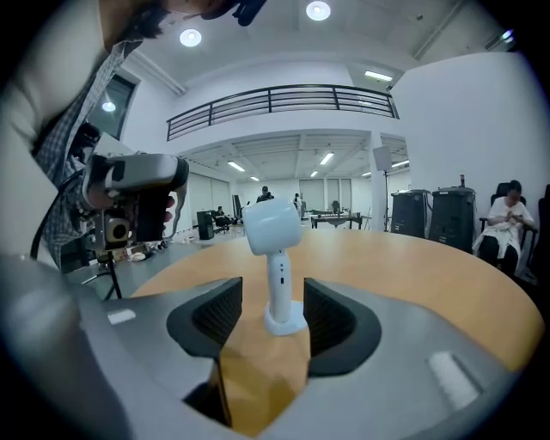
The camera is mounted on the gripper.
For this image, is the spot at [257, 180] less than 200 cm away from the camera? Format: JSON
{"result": false}
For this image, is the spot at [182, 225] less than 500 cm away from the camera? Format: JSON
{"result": true}
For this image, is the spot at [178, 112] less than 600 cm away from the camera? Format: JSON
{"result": true}
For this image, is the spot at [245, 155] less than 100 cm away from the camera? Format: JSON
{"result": false}
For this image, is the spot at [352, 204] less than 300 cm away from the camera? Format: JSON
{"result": false}
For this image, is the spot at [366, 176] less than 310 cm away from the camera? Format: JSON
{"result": false}
